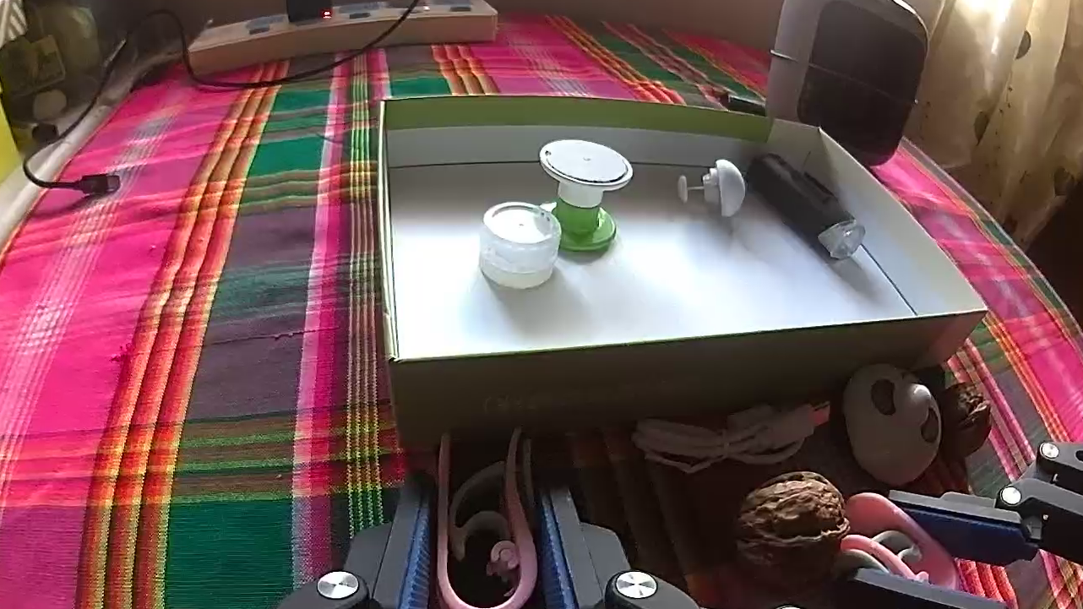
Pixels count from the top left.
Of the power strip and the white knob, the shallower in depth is the white knob.
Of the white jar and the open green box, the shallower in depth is the open green box.
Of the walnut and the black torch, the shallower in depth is the walnut.
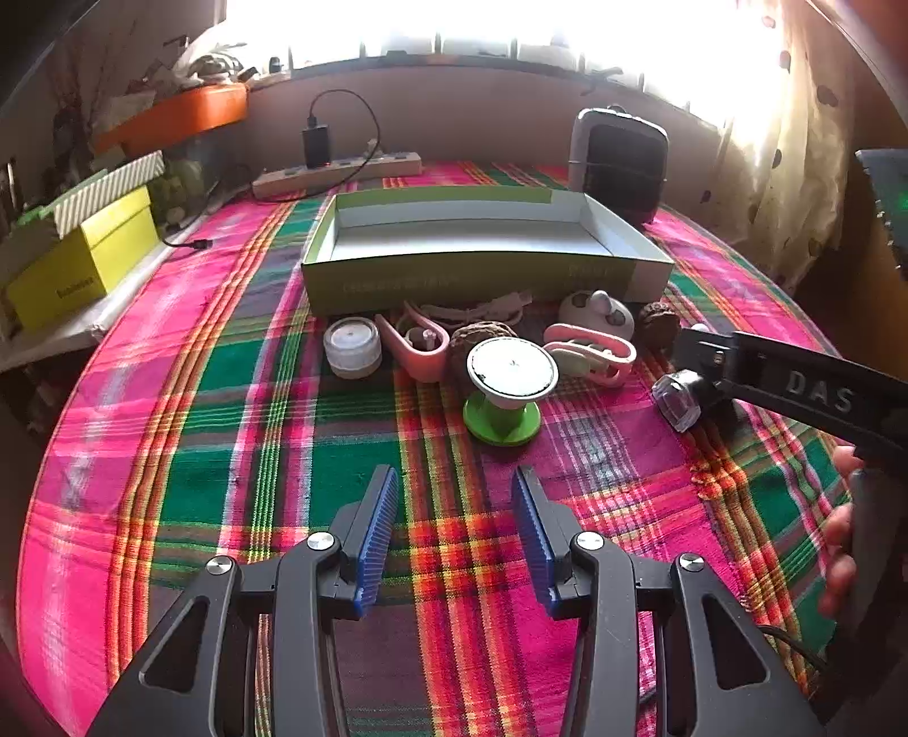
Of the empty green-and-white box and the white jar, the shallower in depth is the white jar.
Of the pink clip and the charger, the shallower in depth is the pink clip.
